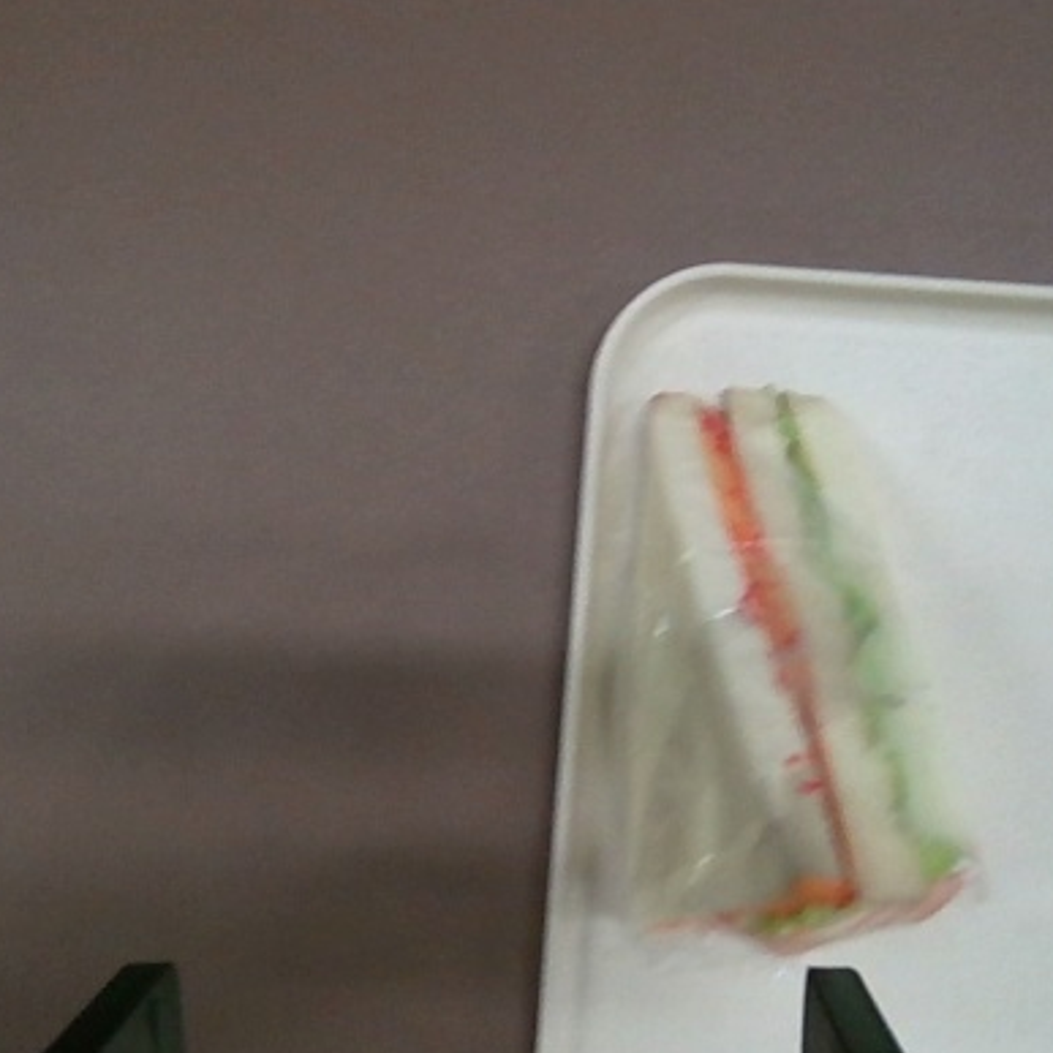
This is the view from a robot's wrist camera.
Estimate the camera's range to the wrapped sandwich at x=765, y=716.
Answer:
Approx. 0.21 meters.
